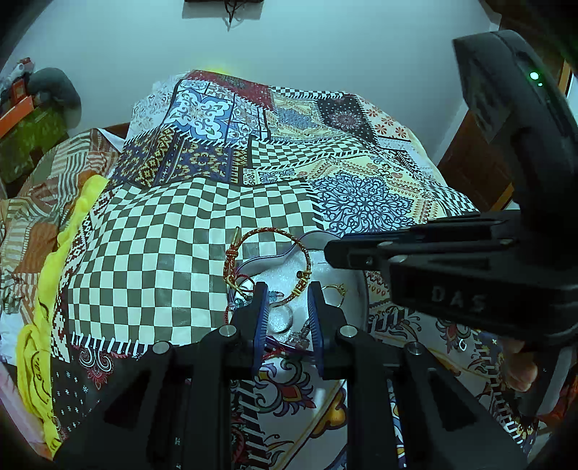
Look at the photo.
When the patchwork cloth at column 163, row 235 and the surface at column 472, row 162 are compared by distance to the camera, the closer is the patchwork cloth at column 163, row 235.
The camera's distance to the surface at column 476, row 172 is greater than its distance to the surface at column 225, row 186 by 107 cm.
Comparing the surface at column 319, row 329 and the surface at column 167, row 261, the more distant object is the surface at column 167, row 261.
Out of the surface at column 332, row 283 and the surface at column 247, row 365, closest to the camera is the surface at column 247, row 365.
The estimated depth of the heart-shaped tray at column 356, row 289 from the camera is 15 cm.
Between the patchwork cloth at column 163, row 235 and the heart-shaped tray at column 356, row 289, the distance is 16 cm.
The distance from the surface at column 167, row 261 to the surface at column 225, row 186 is 12 cm.
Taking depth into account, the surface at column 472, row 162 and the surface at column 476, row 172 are 10 cm apart.
